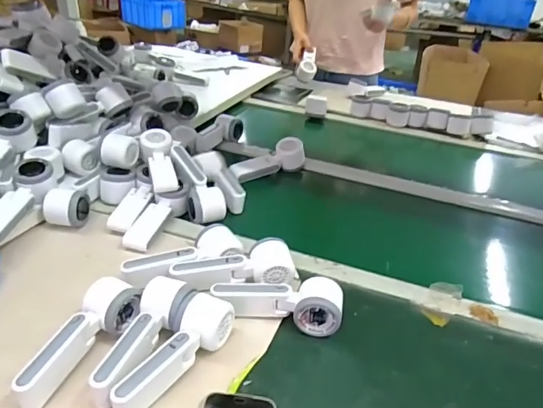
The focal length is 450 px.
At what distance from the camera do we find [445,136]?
1248mm

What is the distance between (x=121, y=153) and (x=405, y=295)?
1.761ft

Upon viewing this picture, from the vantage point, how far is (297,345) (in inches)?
21.77

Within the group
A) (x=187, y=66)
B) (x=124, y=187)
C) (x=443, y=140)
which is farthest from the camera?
(x=187, y=66)

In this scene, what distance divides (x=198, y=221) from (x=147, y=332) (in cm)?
27.7

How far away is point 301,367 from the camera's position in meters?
0.521

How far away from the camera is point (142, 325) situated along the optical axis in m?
0.512

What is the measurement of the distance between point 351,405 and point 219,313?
0.589ft

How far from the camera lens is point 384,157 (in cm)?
146.0

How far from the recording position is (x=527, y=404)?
0.500 meters

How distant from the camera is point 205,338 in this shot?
52.0cm

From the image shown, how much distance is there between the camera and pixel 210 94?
4.437ft

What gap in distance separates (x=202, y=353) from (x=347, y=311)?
20.3cm

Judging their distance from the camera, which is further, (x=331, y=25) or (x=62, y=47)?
(x=331, y=25)

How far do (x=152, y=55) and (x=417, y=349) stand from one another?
1.377 meters

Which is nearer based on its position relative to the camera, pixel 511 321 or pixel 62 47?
pixel 511 321

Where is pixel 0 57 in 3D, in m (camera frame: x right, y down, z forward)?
(-0.527, -0.285, 0.886)

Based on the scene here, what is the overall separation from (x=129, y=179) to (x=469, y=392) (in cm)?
62.5

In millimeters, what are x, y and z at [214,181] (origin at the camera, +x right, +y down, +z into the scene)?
(-111, -43, 885)

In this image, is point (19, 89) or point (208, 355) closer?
point (208, 355)

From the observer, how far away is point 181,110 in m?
1.078

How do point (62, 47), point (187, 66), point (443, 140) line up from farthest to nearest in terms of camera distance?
point (187, 66), point (443, 140), point (62, 47)

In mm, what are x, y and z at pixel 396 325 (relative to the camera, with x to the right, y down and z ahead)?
(167, 162, 599)
